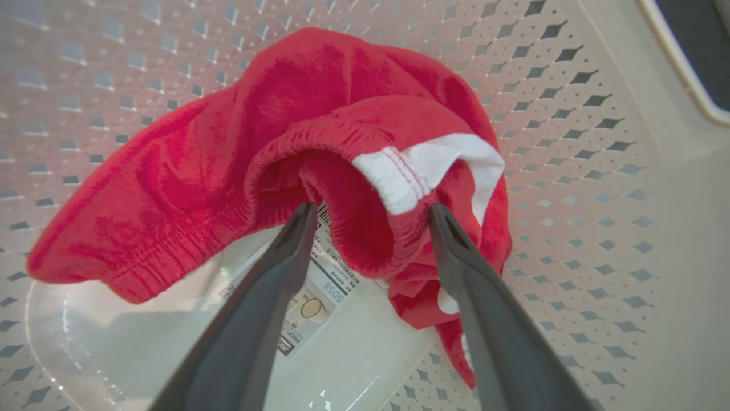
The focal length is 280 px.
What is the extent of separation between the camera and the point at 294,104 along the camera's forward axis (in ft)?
0.428

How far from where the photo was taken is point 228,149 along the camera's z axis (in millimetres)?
127

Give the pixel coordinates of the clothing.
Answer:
(189,170)

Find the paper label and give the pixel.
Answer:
(319, 285)
